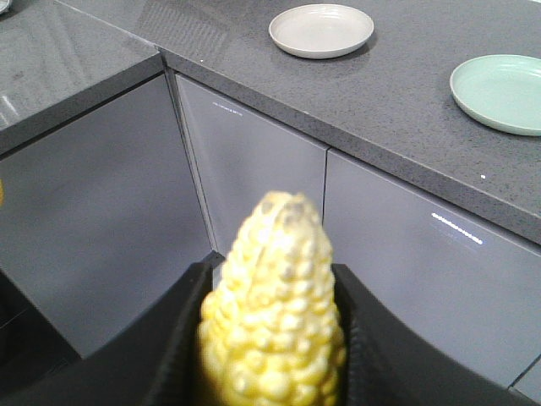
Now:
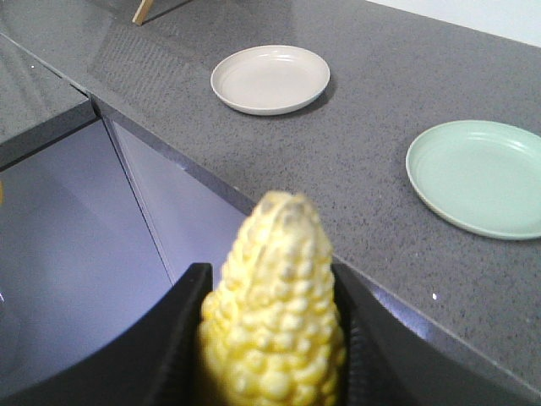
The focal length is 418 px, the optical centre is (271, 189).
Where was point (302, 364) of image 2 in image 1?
moved
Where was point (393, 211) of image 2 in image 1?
[441, 123]
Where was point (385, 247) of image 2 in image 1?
[438, 147]
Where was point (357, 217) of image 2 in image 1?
[412, 128]
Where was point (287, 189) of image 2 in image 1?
[350, 110]
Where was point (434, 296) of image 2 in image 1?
[483, 176]
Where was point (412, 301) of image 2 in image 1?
[465, 181]
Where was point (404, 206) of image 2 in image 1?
[450, 119]
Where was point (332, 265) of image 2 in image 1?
on the gripper
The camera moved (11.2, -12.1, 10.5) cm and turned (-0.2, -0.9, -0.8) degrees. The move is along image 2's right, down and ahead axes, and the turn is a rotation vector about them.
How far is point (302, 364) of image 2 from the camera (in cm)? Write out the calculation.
In image 1: it moved, so can't triangulate
Depth ≈ 8.2 cm
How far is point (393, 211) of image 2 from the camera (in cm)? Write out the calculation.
In image 1: (441, 123)
Lens distortion: small
Corrected for the turn = (441, 123) rotated by (0.2, 0.9, 0.8) degrees = (450, 124)
Shift in y = 124 - 211 = -87 px
Pixels from centre = 124 - 189 = -65 px
Depth = (focal length · move down - pixels from centre · move ahead) / shift = (418 · (-12.1) - (-65) · 10.5) / (-87) = (-5057.8 - (-682.5)) / (-87) = -4375.3 / (-87) = 50.3 cm
